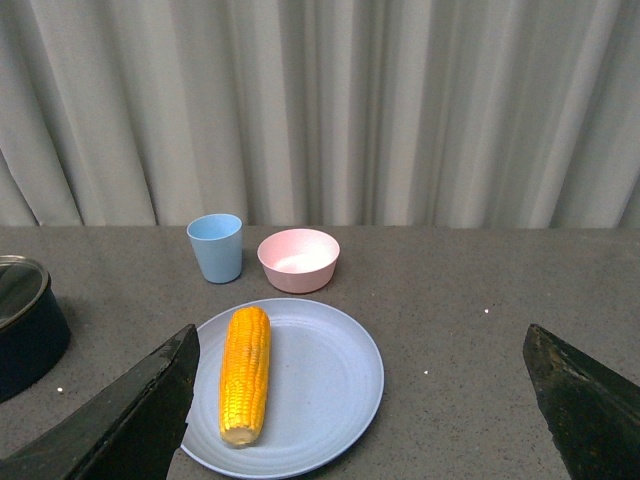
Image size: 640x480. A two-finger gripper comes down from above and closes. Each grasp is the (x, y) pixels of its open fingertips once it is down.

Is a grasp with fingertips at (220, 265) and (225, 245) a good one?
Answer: Yes

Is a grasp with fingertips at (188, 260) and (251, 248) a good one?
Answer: Yes

